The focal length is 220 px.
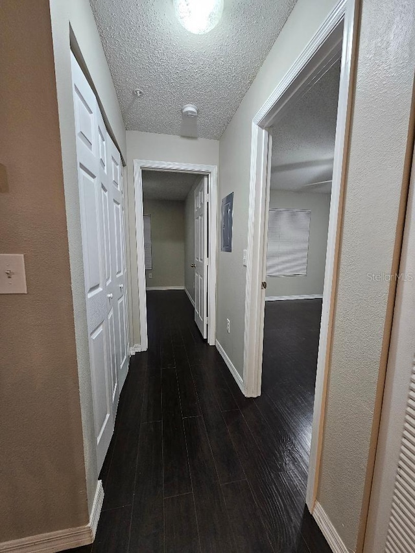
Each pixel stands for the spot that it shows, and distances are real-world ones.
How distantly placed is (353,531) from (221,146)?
296cm

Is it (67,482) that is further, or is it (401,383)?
(67,482)

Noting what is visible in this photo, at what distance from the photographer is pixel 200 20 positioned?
1.13 metres

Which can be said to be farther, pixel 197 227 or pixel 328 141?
pixel 197 227

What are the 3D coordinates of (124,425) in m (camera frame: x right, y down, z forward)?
(-0.60, 1.07, 1.61)

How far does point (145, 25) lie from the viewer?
1.24m

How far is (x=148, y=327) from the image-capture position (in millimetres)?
3387

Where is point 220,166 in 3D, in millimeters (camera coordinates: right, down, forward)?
(151, -1246, 2539)

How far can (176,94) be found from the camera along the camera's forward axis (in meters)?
1.81

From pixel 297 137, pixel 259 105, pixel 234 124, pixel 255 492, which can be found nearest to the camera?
pixel 255 492

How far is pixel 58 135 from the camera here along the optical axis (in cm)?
75

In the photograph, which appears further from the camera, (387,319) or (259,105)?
(259,105)

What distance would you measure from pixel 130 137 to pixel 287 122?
161cm

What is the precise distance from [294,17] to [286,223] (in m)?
3.88

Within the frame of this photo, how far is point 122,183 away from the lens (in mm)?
2209

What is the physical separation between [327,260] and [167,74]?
1691 mm

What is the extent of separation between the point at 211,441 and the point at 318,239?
15.4ft

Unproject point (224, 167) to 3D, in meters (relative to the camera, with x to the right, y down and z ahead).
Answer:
(0.18, -1.18, 2.42)

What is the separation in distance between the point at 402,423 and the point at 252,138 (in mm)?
1832

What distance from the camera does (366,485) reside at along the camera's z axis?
80 cm

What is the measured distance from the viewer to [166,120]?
2.17 meters

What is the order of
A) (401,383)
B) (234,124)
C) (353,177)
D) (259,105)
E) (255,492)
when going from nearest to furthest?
(401,383) → (353,177) → (255,492) → (259,105) → (234,124)

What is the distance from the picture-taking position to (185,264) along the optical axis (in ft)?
19.4
